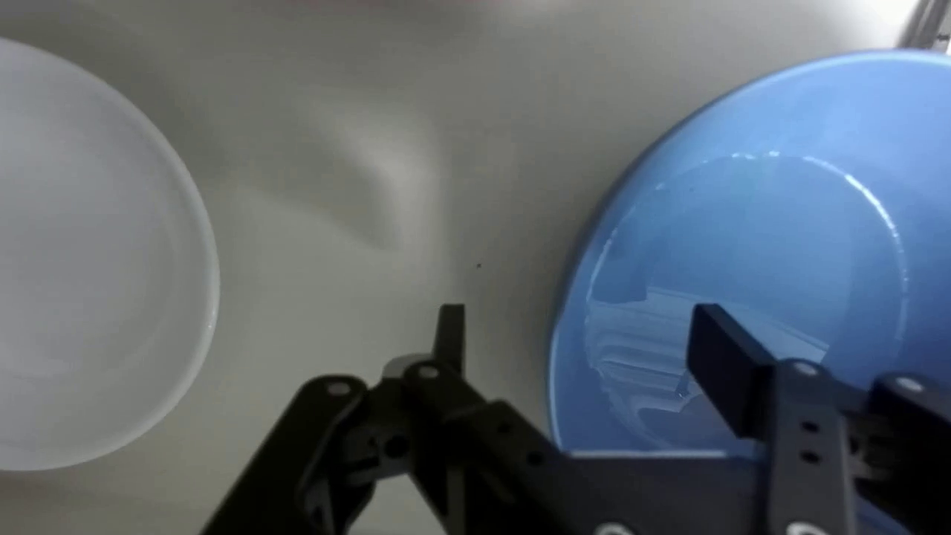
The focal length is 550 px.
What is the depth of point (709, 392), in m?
0.151
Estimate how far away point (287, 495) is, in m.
0.085
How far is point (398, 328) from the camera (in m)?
0.209
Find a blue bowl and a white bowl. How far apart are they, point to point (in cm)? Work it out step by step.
Blue bowl: pixel (774, 216), depth ≈ 20.1 cm
White bowl: pixel (107, 240), depth ≈ 18.8 cm
Offset across the image ≈ 23.7 cm
Depth offset = 20.1 - 18.8 = 1.3 cm
Distance = √(offset across the image² + depth offset²) = √(23.7² + 1.3²) = 23.7 cm
